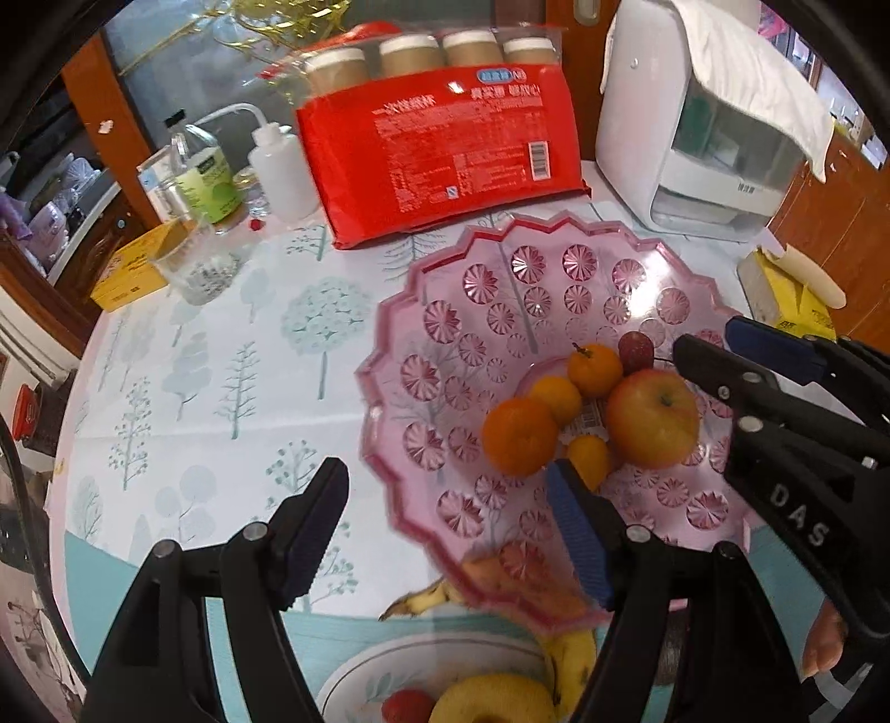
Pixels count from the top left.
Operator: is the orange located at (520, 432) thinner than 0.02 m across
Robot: No.
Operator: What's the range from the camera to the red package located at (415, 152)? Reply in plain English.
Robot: Close to 0.253 m.
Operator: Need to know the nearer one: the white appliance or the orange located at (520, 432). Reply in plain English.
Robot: The closer one is the orange.
